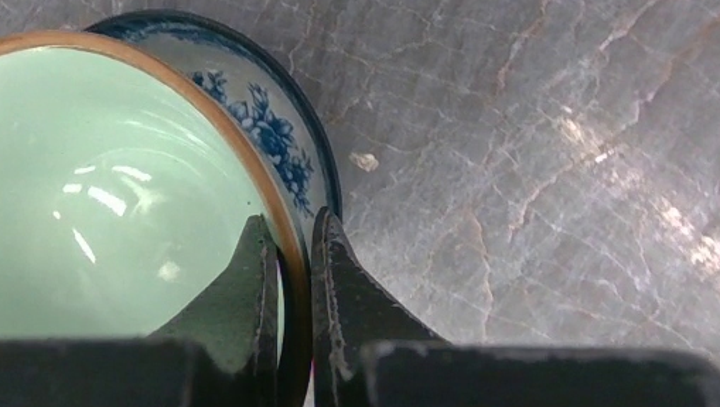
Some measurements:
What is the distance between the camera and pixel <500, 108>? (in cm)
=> Approximately 21.2 cm.
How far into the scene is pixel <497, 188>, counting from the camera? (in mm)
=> Approximately 219 mm.
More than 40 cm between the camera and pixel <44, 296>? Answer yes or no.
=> No.
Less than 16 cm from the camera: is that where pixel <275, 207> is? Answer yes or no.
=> Yes.
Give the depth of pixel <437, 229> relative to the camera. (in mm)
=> Approximately 227 mm.
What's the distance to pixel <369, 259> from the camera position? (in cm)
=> Approximately 23.5 cm.
